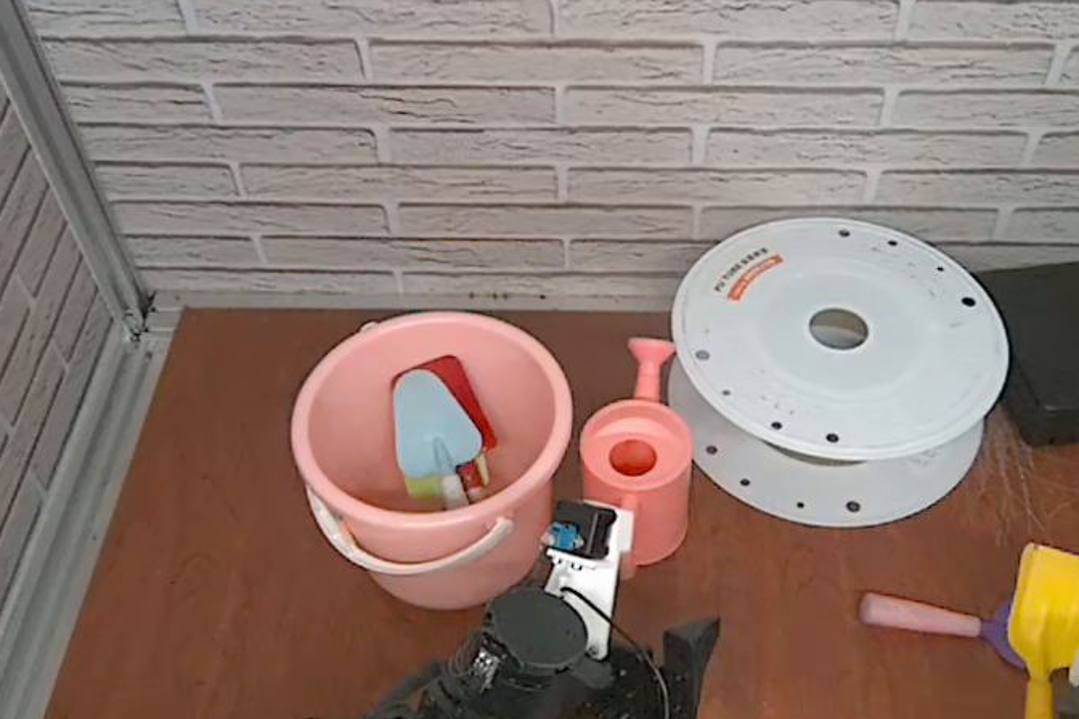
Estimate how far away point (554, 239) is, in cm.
121.0
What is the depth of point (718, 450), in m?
1.119
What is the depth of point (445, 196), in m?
1.168
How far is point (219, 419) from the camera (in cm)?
115.1
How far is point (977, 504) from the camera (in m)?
1.076
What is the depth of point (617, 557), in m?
0.703
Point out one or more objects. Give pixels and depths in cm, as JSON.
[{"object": "white cable spool", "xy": [826, 374], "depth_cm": 104.2}]
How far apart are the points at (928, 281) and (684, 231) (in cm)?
25.1
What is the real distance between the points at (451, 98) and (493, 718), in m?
0.658
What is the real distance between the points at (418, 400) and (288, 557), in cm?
18.9
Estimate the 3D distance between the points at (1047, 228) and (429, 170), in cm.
62.7
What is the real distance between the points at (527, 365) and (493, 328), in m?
0.044
